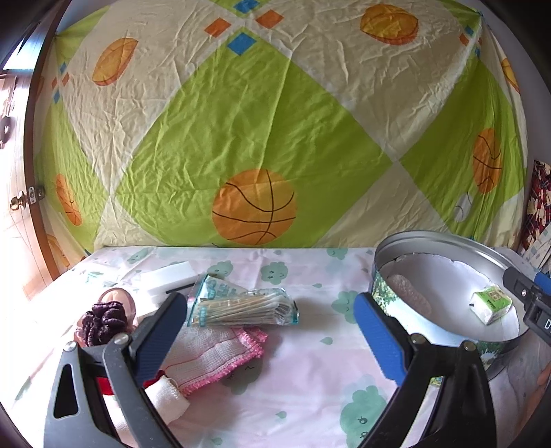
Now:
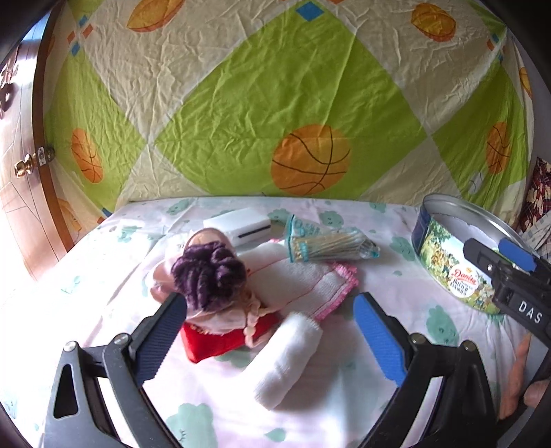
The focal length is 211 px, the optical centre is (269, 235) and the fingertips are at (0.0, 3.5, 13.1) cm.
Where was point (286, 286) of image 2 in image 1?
[173, 350]
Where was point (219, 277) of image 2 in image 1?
[99, 334]
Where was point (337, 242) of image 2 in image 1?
[242, 308]
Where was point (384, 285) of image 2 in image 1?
[298, 357]
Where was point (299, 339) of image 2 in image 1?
[154, 401]
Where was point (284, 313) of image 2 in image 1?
[160, 375]
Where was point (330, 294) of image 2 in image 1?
[216, 364]
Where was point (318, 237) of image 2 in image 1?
[226, 300]
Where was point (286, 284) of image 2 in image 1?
[173, 348]
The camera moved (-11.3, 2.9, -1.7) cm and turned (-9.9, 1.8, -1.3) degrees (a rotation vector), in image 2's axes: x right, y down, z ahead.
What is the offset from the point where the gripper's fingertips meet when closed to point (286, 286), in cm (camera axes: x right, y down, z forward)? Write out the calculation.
Match in image 1: (173, 350)
Lens distortion: too large to triangulate
Estimated depth ≈ 19.4 cm
Right of the camera = (x - centre x) * depth / focal length = (286 - 269) * 19.4 / 211 = 1.6 cm
Down from the camera = (y - centre y) * depth / focal length = (286 - 235) * 19.4 / 211 = 4.7 cm
From the fingertips = (right, down, depth) - fingertips = (1.6, 4.7, 19.4) - (0.0, 3.5, 13.1) = (1.6, 1.2, 6.3) cm
Would closing now pinch that exact spot? no
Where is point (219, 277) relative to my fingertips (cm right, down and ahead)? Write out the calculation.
Match in image 1: (99, 334)
Lens distortion: too large to triangulate
Estimated depth ≈ 14.4 cm
Right of the camera ≈ -3.6 cm
Down from the camera ≈ 3.0 cm
From the fingertips = (right, down, depth) - fingertips = (-3.6, 3.0, 14.4) - (0.0, 3.5, 13.1) = (-3.6, -0.5, 1.3) cm
Would closing now pinch that exact spot? maybe
